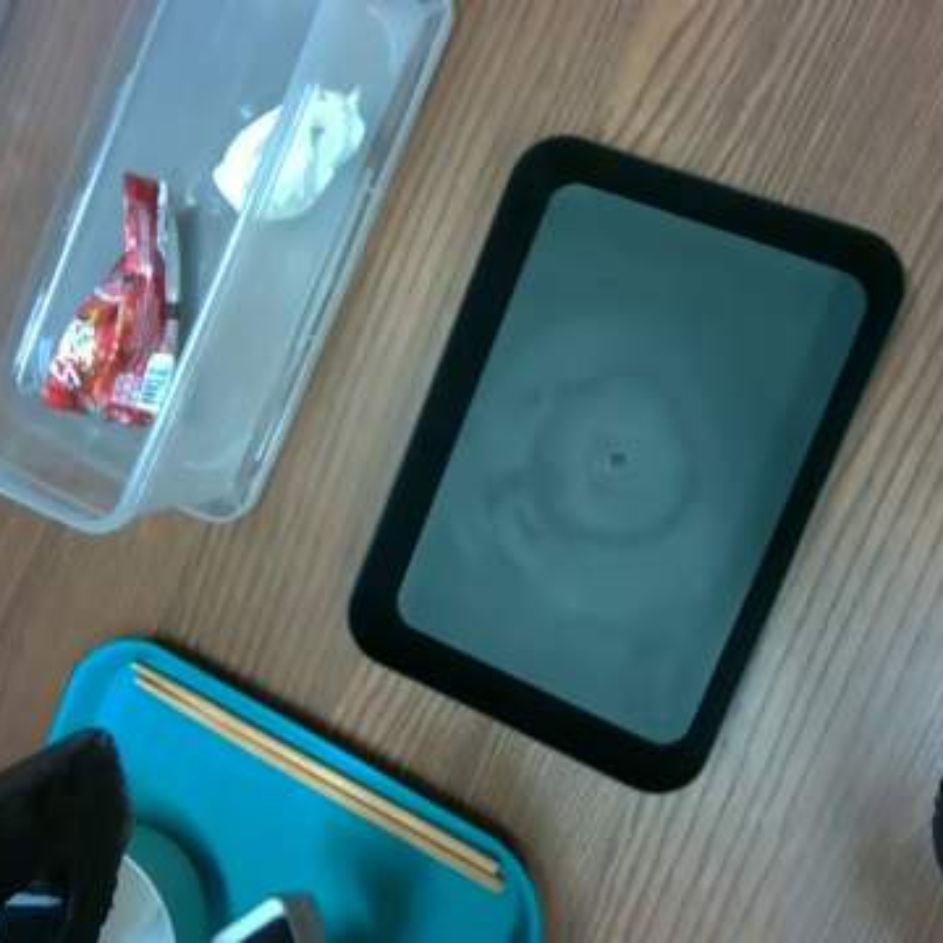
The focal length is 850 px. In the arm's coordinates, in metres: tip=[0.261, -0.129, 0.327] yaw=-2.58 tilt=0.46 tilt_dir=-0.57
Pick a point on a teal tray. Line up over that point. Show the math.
Teal tray: at (268, 839)
Going straight down, the gripper lands at: (672, 530)
Error right in the picture ≈ -0.223 m
Error up in the picture ≈ -0.180 m
Picture right, in the arm's axes = (cos(yaw), sin(yaw)) = (cos(-2.58), sin(-2.58)) = (-0.846, -0.533)
Picture up, in the arm's axes = (-sin(yaw), cos(yaw)) = (0.533, -0.846)
Move = error right × picture right + error up × picture up = -0.223 × (-0.846, -0.533) + (-0.180) × (0.533, -0.846) = (0.093, 0.271) m
New position = tip + move = (0.261, -0.129) + (0.093, 0.271) = (0.354, 0.142) m
Distance to move = √(0.093² + 0.271²) = 0.287 m
Lined up to begin with (within 0.02 m)? 0.287 ≥ 0.02, so no
